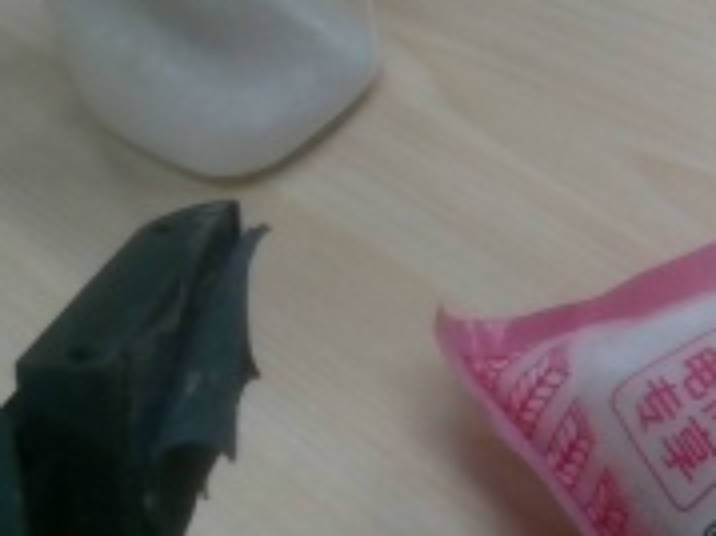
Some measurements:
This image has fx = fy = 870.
Would you say the point at 22,278 is behind the point at 70,494, depth-wise, from the camera's view? Yep
In terms of depth, which comes first from the camera: the point at 322,250 or the point at 378,494? The point at 378,494
Is it the point at 570,202 or the point at 378,402 that's closer to the camera? The point at 378,402
